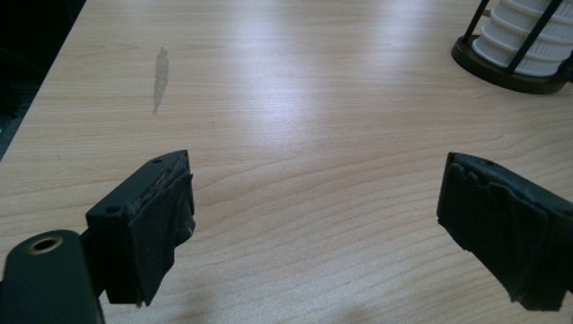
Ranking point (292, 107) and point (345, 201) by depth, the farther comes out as point (292, 107).
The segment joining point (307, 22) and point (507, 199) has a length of 310 mm.
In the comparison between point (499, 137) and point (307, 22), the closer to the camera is point (499, 137).
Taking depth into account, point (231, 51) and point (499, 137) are 224 mm apart.
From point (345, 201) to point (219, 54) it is 175 mm.
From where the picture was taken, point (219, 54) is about 253 mm away.
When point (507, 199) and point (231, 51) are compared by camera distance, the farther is point (231, 51).
